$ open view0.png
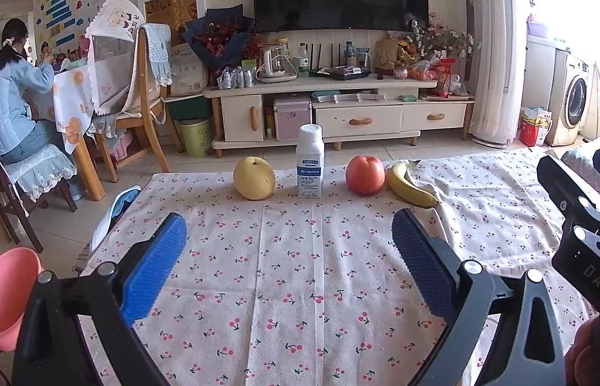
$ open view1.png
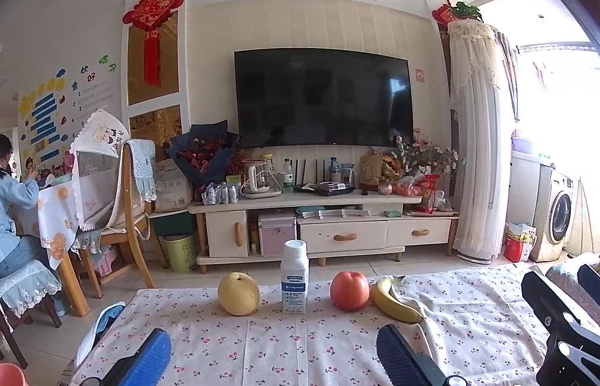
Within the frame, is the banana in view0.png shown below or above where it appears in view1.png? Above.
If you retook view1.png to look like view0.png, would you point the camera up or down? Down.
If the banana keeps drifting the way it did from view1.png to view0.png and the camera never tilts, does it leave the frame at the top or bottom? Top.
